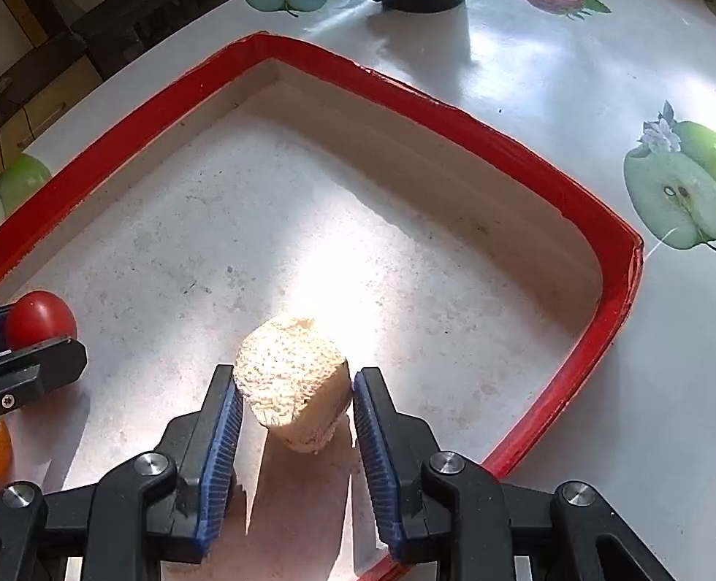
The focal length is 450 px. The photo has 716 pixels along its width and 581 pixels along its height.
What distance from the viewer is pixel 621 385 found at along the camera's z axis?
0.428 ft

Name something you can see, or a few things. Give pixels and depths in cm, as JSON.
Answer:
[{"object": "fruit-printed table", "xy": [576, 67], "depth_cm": 20.2}, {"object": "tomato", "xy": [42, 315], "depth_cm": 14.0}, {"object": "beige spongy chunk", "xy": [294, 395], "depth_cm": 10.7}]

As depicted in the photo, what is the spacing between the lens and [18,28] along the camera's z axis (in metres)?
1.222

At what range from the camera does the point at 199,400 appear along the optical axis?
14.5 centimetres

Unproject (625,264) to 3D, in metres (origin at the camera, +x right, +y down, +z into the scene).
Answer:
(0.083, -0.007, 0.121)

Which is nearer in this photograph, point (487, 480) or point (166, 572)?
point (487, 480)

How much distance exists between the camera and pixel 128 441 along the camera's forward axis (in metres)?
0.140

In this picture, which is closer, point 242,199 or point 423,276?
point 423,276

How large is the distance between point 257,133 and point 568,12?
21.7 centimetres

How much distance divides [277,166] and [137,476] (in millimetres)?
150

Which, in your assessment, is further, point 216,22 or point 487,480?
point 216,22

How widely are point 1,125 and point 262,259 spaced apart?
1.600 meters

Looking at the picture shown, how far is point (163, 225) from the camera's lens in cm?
18.4

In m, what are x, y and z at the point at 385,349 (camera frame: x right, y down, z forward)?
(0.009, 0.019, 0.146)

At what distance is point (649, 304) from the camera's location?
0.462 feet

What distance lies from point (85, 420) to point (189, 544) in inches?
4.42

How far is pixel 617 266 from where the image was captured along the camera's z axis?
127mm

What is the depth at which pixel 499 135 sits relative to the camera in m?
0.143
